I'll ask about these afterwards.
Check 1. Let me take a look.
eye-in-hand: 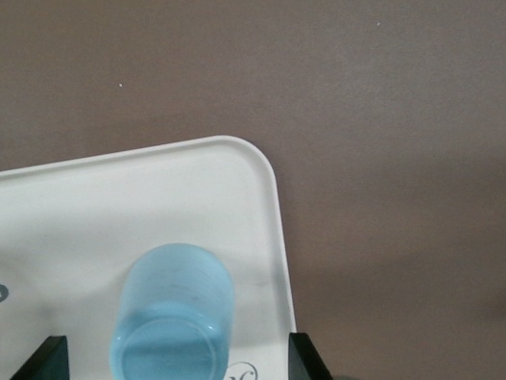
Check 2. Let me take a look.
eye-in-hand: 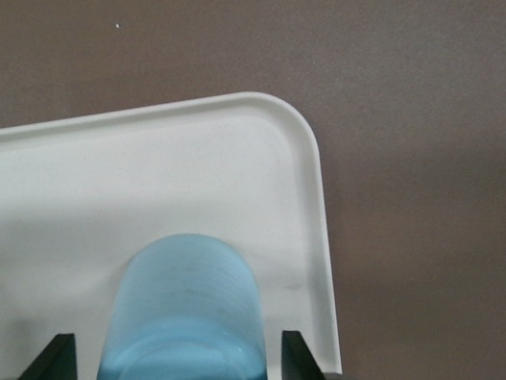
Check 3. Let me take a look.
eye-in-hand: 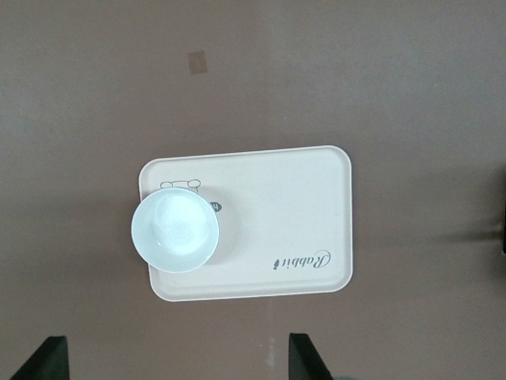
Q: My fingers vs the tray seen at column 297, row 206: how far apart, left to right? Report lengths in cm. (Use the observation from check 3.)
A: 14.7 cm to the right
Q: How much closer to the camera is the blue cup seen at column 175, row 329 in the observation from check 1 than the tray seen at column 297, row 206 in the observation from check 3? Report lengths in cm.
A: 38.1 cm
